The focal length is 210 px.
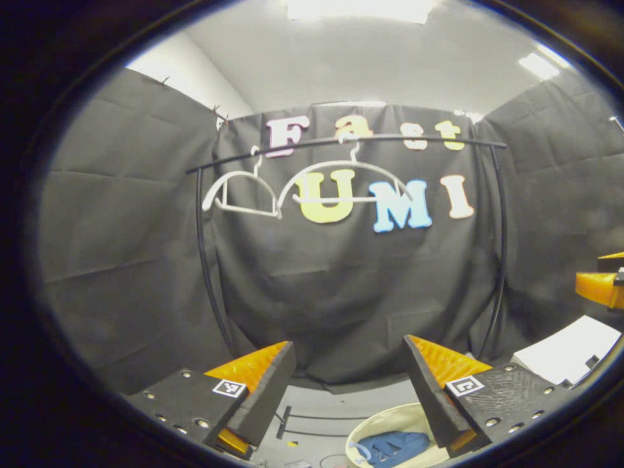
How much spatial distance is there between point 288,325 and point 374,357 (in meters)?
0.520

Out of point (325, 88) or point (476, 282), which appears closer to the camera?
point (476, 282)

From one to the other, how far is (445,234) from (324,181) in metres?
0.762

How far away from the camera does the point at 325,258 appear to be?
1054 millimetres

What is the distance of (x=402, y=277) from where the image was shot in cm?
96.6

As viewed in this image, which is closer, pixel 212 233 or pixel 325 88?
pixel 212 233

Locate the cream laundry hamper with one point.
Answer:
(368, 429)

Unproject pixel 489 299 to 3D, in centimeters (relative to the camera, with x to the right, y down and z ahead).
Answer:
(102.4, 44.7, 82.8)

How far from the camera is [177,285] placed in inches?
32.65

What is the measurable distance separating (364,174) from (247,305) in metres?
1.102

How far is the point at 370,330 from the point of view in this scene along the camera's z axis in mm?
963

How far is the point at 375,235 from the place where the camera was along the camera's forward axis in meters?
1.017

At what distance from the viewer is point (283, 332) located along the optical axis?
1063 millimetres

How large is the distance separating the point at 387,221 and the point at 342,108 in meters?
0.952

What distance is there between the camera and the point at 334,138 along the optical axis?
0.503 m

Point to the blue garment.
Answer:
[396,447]

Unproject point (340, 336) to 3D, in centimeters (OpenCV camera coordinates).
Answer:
(13.7, 63.2, 99.7)

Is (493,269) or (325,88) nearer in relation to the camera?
(493,269)

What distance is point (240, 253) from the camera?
1.146 meters
